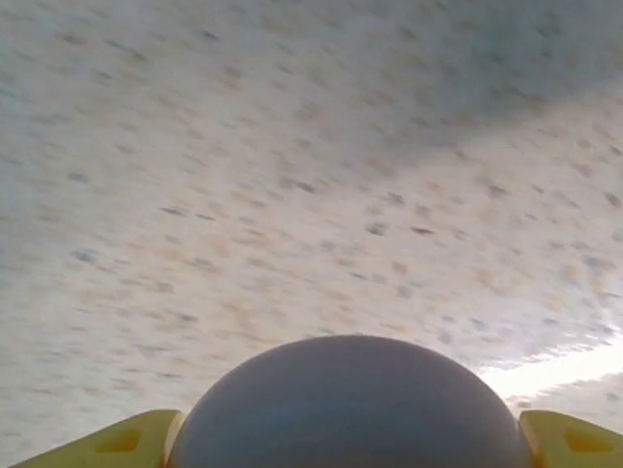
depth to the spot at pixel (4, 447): 10 in
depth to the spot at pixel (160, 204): 7 in
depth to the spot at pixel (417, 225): 6 in
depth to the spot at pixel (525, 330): 6 in
